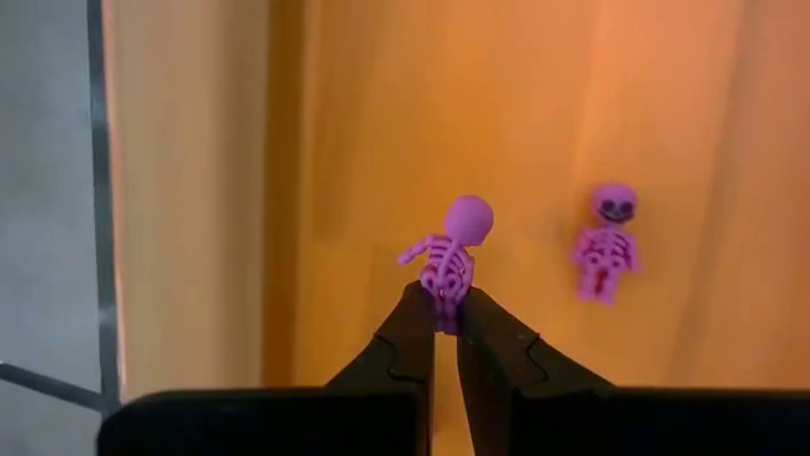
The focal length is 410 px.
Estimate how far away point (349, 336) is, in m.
0.153
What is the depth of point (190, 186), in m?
0.115
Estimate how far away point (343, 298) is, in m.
0.151
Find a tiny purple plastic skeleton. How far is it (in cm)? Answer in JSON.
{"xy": [605, 253], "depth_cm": 11.6}
